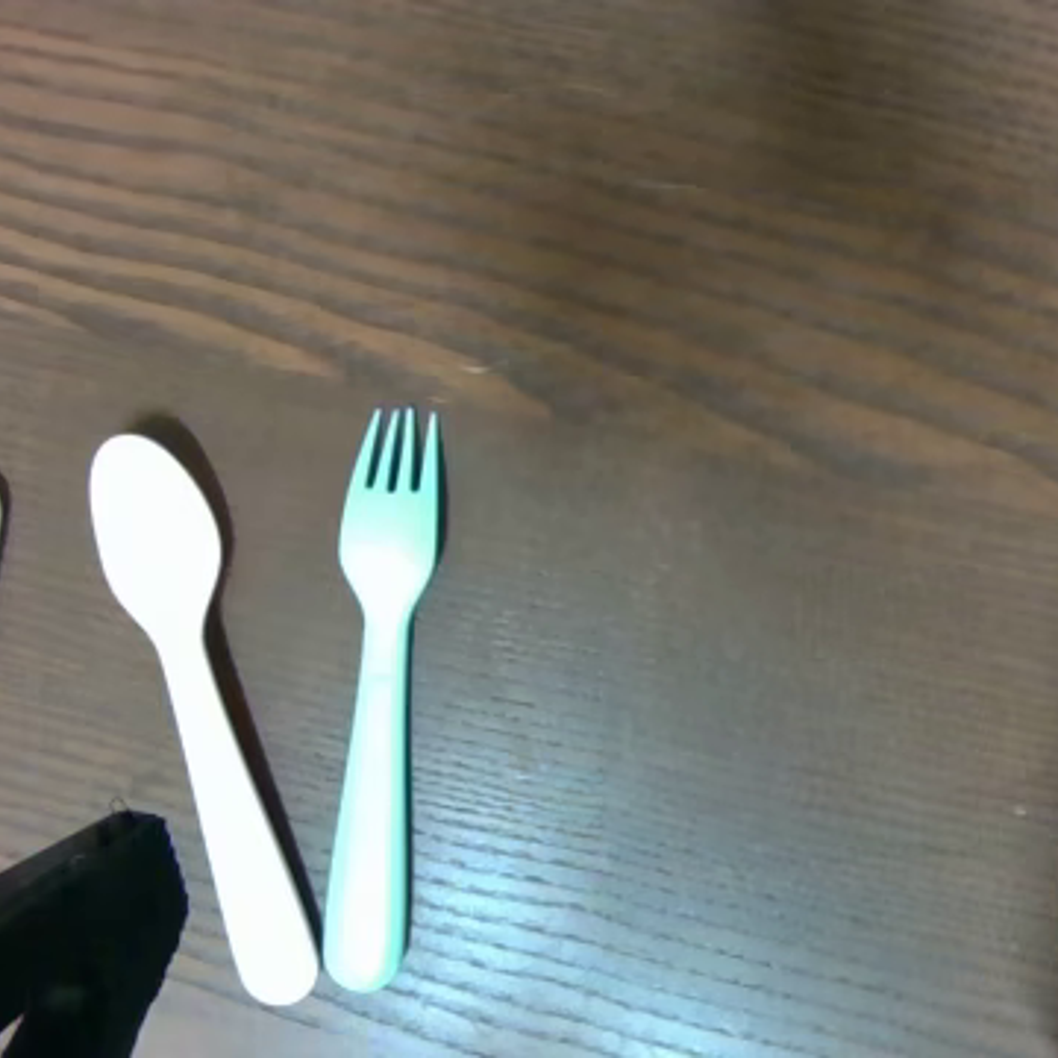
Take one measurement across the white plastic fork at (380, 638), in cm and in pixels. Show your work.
Physical size: about 15.9 cm
Edge pixels: (356, 989), (397, 411)
Apparent size = sqrt((397 - 356)^2 + (989 - 411)^2) = 579 px
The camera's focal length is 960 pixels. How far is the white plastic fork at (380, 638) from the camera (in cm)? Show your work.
Distance from the camera = focal length * physical size / apparent size = 960 * 15.9 / 579 = 26.4 cm
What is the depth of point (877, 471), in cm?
26.4
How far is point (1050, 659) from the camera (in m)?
0.263
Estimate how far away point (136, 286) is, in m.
0.268
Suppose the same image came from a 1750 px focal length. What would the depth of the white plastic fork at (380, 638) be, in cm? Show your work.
Distance from the camera = focal length * physical size / apparent size = 1750 * 15.9 / 579 = 48.1 cm
